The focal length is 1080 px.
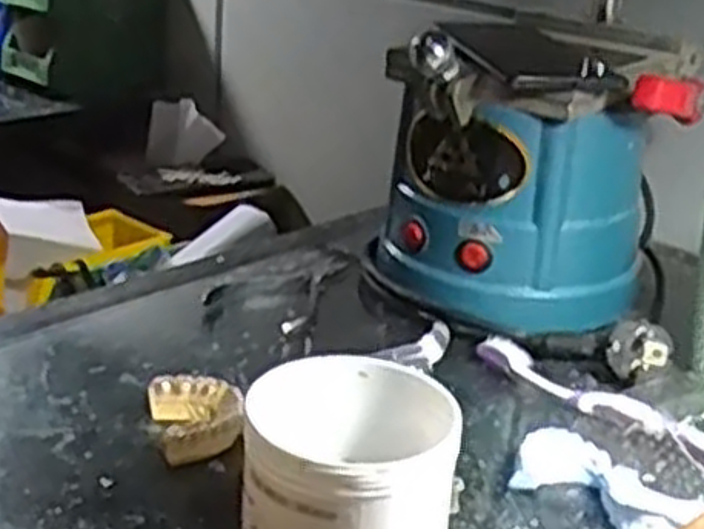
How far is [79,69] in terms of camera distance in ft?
4.096

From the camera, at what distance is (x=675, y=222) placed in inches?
32.88

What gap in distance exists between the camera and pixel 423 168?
27.48 inches

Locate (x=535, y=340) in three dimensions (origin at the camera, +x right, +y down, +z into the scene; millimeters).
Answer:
(111, 46, 661)

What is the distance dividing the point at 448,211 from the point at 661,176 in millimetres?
243

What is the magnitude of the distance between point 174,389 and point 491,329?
0.680ft

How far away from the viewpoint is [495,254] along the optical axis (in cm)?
66.0

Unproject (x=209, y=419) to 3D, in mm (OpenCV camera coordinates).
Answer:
(-74, 80, 560)

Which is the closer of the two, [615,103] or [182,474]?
[182,474]

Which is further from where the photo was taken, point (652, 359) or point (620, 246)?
point (620, 246)

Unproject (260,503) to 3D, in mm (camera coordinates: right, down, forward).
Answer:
(-38, 99, 453)

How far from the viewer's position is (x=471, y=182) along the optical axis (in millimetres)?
656

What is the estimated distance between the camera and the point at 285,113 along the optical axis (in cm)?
122.3

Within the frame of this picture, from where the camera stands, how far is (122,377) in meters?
0.589

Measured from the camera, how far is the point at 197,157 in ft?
4.028

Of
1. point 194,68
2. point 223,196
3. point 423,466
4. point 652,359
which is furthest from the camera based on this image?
point 194,68

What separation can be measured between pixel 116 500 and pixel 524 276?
0.287 meters

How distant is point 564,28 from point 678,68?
0.087 m

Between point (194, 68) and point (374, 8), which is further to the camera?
point (194, 68)

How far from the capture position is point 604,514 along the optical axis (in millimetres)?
518

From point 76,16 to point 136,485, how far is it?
2.667 ft

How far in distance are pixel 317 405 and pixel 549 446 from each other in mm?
128

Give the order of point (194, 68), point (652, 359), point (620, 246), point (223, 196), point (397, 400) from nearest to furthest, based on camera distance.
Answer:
point (397, 400) → point (652, 359) → point (620, 246) → point (223, 196) → point (194, 68)
